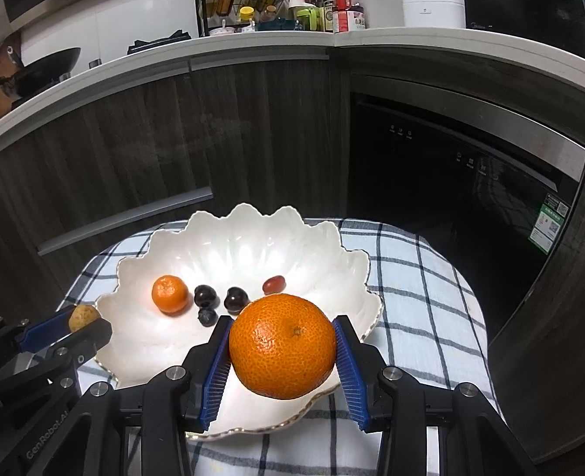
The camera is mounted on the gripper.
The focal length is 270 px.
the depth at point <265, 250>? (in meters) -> 0.348
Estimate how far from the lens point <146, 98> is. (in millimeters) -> 497
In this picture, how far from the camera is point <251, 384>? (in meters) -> 0.090
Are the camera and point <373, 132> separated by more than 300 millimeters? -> yes
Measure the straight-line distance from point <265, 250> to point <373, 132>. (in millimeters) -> 458
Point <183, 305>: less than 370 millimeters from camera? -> yes
